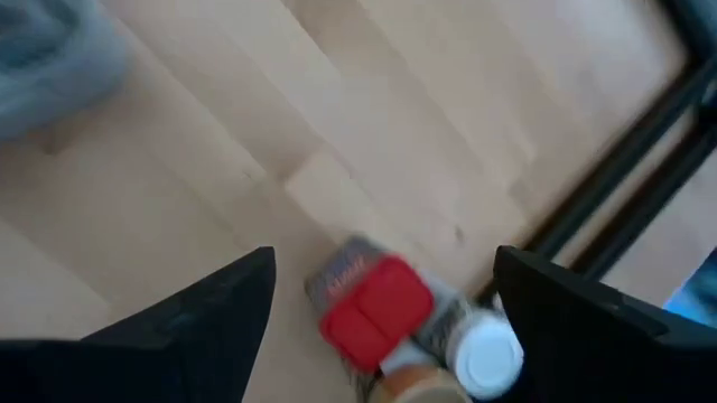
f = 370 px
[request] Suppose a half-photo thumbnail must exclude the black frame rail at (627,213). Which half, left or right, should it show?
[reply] left
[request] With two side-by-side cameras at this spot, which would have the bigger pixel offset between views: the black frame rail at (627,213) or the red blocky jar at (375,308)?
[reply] the red blocky jar
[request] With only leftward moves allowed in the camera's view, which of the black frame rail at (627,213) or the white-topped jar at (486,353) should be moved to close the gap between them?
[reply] the black frame rail
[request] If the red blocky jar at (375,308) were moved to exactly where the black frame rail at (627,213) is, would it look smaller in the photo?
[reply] yes
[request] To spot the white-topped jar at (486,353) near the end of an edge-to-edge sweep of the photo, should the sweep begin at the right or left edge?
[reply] left
